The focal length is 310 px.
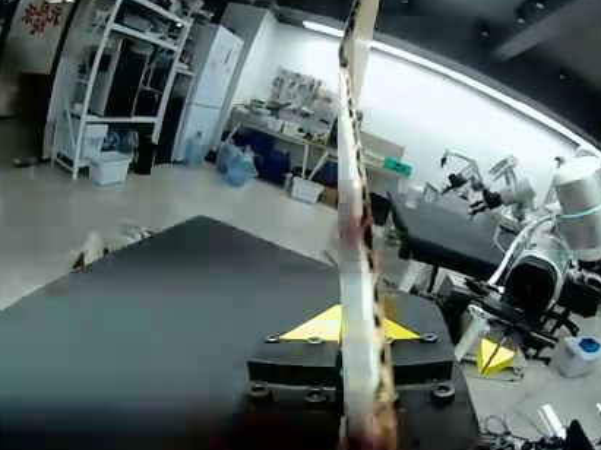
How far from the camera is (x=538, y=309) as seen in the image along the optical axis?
0.295m

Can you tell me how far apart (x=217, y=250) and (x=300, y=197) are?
354.7cm

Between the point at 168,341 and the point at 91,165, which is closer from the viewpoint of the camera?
the point at 168,341

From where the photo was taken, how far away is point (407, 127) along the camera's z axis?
14.525 feet

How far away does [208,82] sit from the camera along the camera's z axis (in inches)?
145.69

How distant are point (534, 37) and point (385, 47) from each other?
2.293 metres

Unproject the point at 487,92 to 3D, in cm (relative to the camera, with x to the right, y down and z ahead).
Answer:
(293.5, -209.7, 392.9)

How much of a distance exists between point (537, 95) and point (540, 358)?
13.332 ft

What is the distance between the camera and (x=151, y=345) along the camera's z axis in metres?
0.363

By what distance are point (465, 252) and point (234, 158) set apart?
312.7 cm

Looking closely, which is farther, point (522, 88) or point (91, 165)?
point (522, 88)

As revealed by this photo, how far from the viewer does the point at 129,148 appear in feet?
9.296

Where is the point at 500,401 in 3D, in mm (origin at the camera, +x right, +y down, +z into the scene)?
(1096, 1082, 1307)

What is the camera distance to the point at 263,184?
434.5 cm

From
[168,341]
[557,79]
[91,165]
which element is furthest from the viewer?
[557,79]

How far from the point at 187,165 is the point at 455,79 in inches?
168.08

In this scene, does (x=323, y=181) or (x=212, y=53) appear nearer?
(x=212, y=53)

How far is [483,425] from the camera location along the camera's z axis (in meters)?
1.129

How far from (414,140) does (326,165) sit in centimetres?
144.6

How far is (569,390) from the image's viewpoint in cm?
136.5

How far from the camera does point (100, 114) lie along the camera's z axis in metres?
2.313

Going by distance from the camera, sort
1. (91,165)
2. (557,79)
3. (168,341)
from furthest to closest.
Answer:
(557,79)
(91,165)
(168,341)

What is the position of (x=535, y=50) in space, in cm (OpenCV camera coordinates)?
(320.1, -241.4, 284.2)
